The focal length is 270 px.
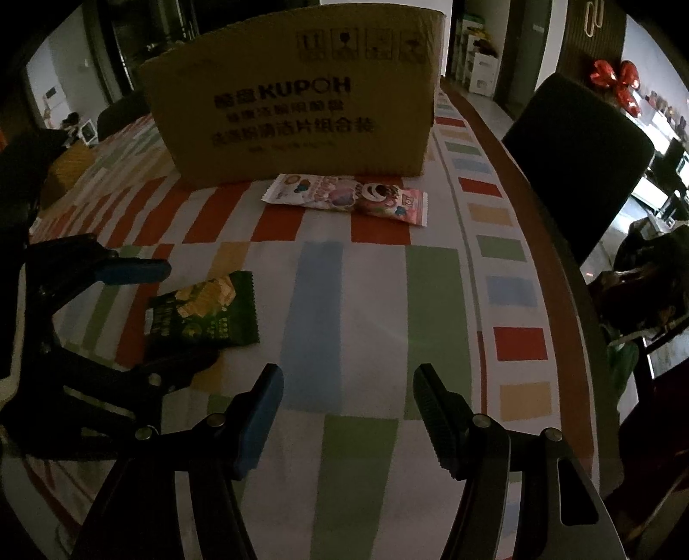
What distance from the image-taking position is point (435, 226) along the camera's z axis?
18.5cm

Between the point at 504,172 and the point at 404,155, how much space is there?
123 mm

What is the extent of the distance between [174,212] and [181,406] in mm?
186

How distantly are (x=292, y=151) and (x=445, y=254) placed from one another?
0.146 m

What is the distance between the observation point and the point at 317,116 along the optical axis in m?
0.162

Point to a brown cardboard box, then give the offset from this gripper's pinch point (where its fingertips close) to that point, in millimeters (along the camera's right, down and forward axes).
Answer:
[297, 104], offset (-37, -175, 22)

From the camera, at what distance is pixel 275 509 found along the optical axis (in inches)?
3.95

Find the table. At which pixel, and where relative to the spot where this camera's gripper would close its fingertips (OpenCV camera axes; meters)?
(495,154), offset (0.168, -0.200, 0.111)

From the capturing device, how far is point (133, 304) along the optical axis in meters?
0.163

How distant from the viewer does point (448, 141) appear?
25.1 cm

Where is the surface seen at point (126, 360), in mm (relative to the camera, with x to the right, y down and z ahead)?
(-164, 47, 141)

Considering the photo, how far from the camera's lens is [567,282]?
6.20 inches

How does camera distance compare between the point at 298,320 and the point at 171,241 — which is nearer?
the point at 298,320

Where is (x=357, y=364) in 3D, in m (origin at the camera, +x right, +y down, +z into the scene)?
(0.005, 0.036, 0.140)

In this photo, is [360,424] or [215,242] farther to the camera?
[215,242]

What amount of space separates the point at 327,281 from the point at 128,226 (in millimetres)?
245

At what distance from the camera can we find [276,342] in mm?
147

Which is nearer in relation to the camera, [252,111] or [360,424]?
[360,424]

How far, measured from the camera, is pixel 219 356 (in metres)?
0.143

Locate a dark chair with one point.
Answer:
(577, 155)
